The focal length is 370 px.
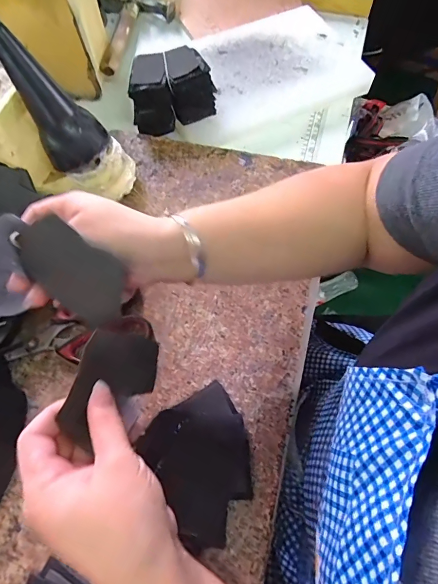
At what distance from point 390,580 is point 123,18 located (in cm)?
78.0

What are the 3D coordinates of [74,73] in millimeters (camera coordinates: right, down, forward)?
(-206, -312, 524)

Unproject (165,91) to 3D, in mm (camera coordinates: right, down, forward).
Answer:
(-67, -253, 463)

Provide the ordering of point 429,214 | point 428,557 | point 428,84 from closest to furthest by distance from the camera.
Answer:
point 428,557
point 429,214
point 428,84

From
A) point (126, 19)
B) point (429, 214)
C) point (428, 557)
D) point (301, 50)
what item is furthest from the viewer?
point (126, 19)

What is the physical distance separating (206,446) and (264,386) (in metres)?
0.080

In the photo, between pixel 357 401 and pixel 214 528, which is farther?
pixel 214 528

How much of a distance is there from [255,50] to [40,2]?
29.6 cm

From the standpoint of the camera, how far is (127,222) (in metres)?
0.265

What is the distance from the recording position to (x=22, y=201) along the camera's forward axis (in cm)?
40.0

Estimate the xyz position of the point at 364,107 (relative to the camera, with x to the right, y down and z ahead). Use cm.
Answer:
(33.8, -42.8, 85.2)

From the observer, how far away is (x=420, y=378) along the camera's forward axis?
0.570 feet

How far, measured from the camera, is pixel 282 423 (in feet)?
1.135

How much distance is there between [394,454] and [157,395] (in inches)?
9.15

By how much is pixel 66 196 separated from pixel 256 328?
0.217 meters

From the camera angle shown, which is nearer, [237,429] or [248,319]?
[237,429]

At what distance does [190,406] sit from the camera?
0.335 meters

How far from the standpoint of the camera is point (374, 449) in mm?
190

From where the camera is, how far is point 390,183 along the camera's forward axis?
28.0 centimetres

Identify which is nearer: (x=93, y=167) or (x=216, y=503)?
(x=216, y=503)

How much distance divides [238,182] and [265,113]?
13.9 centimetres

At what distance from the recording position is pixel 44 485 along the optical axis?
0.202 metres

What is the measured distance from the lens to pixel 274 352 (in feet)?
1.226
